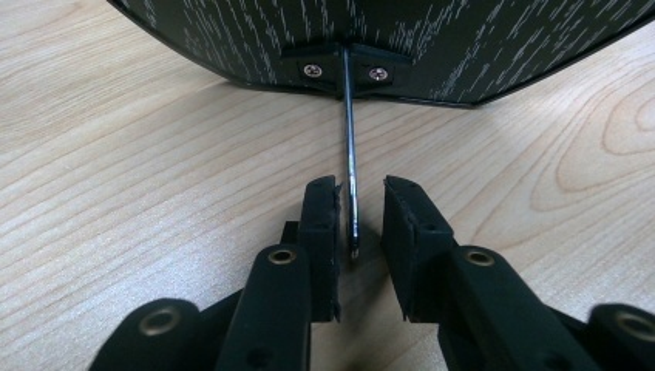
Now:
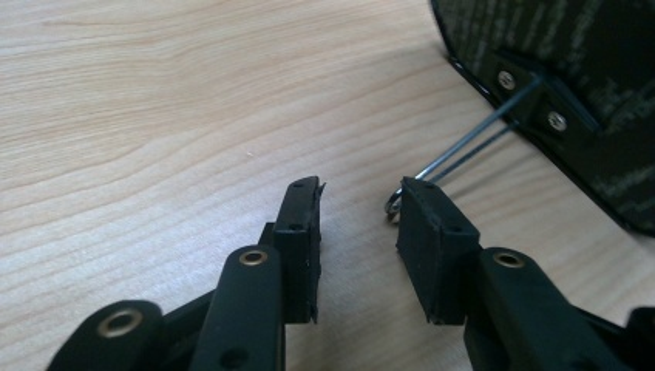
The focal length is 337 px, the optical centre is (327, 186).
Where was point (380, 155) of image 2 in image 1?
[202, 147]
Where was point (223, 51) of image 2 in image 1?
[54, 69]
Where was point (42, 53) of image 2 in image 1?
out of view
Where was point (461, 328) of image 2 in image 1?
on the gripper
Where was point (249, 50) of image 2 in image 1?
[82, 63]
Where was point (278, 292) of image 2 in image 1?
on the gripper
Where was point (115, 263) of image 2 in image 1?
out of view
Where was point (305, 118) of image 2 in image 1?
[130, 123]
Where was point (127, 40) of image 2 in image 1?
out of view
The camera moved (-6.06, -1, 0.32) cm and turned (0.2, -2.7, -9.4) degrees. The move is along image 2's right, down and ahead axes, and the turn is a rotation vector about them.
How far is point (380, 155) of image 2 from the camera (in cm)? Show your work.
In image 1: (202, 147)
Lens distortion: small
With the camera's turn undone = (202, 147) rotated by (-0.2, 2.7, 9.4) degrees = (228, 131)
Disparity in x = 228 - 380 = -152 px
Pixels from centre = 228 - 327 = -99 px
Depth = (focal length × move right - pixels from centre × move ahead) / disparity = (337 × (-6.06) - (-99) × 0.32) / (-152) = (-2042.22 - (-31.68)) / (-152) = -2010.54 / (-152) = 13.2 cm
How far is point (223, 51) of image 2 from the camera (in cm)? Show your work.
In image 1: (54, 69)
Lens distortion: small
With the camera's turn undone = (54, 69) rotated by (-0.2, 2.7, 9.4) degrees = (101, 34)
Disparity in x = 101 - 223 = -122 px
Pixels from centre = 101 - 327 = -226 px
Depth = (focal length × move right - pixels from centre × move ahead) / disparity = (337 × (-6.06) - (-226) × 0.32) / (-122) = (-2042.22 - (-72.32)) / (-122) = -1969.9 / (-122) = 16.1 cm
